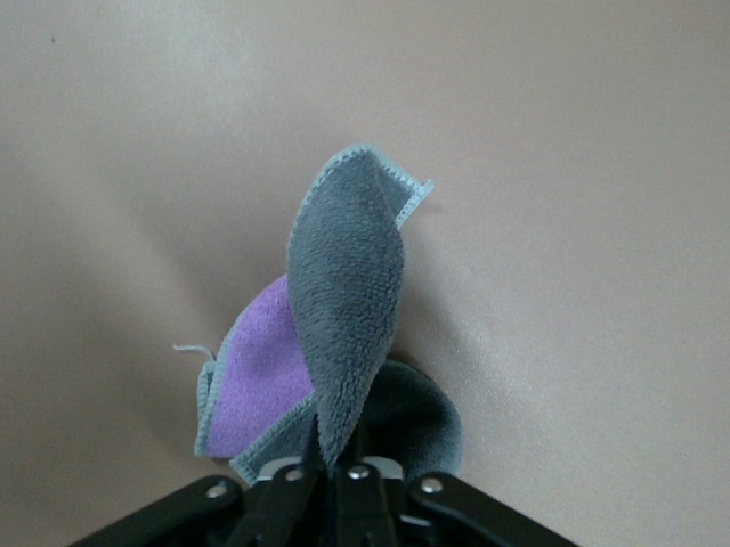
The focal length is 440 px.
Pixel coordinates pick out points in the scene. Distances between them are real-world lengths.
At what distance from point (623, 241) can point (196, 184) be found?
21.8 cm

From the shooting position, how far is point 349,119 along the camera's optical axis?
0.228m

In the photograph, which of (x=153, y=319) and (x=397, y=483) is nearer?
(x=397, y=483)

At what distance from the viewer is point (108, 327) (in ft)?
0.745

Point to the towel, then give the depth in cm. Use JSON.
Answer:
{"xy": [343, 295], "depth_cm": 13.9}

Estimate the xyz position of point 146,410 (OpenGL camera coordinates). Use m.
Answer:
(-0.113, -0.069, -0.223)

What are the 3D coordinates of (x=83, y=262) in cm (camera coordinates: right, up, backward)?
(-14.9, 0.7, -23.0)

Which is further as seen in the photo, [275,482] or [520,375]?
[520,375]

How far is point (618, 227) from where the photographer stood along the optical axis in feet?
0.712

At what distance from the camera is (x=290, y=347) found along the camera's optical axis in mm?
213

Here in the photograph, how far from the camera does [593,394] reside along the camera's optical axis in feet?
0.695

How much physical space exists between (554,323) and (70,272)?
0.250 meters

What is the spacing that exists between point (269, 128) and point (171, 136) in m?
0.053

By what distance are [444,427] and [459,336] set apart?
4.6cm

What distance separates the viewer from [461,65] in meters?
0.227

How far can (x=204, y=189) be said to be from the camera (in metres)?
0.229

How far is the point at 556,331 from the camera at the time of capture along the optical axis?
21.5 cm
